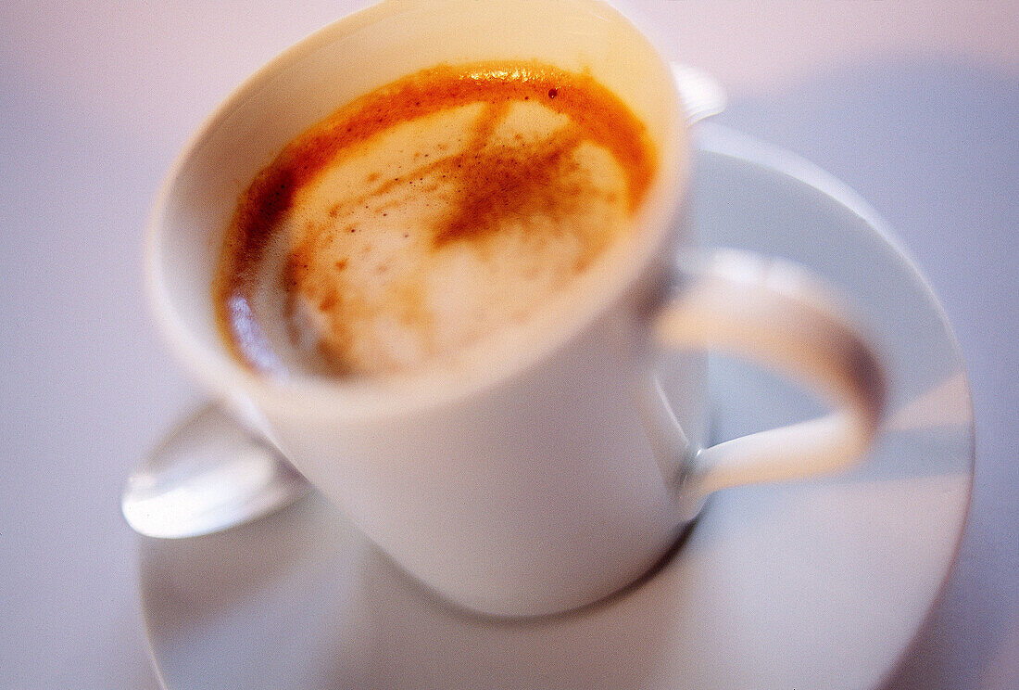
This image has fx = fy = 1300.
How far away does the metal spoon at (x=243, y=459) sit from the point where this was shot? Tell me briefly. 21.7 centimeters or so.
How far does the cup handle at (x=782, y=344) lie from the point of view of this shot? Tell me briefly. About 14.6 centimeters from the camera.
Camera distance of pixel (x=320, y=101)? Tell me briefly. Somewhere near 20.1 centimeters.
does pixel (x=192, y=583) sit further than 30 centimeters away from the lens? No.
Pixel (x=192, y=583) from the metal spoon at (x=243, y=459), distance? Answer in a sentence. It comes to 2.5 centimeters.
